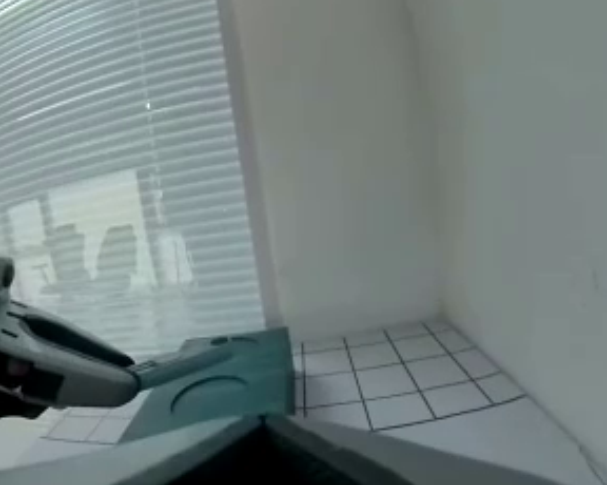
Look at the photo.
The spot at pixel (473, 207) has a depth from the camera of 392 mm.
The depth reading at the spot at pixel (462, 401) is 304 mm.
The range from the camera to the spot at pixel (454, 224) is 445 mm.
